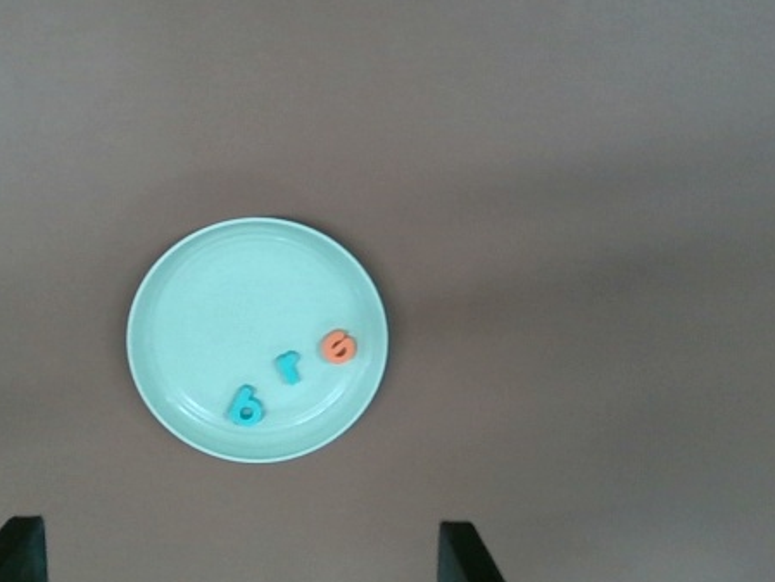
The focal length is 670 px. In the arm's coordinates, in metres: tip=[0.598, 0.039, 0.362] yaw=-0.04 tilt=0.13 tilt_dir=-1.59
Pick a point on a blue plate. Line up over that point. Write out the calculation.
Blue plate: at (256, 323)
Where the gripper would land: (272, 256)
Offset right in the picture ≈ -0.014 m
Offset up in the picture ≈ -0.054 m
Picture right, in the arm's axes = (cos(yaw), sin(yaw)) = (cos(-0.04), sin(-0.04)) = (0.999, -0.040)
Picture up, in the arm's axes = (-sin(yaw), cos(yaw)) = (0.040, 0.999)
Move = offset right × picture right + offset up × picture up = -0.014 × (0.999, -0.040) + (-0.054) × (0.040, 0.999) = (-0.016, -0.053) m
New position = tip + move = (0.598, 0.039) + (-0.016, -0.053) = (0.582, -0.014) m
Length of the move = √((-0.016)² + (-0.053)²) = 0.055 m
Lined up before the move (within 0.02 m)? 0.055 ≥ 0.02, so no
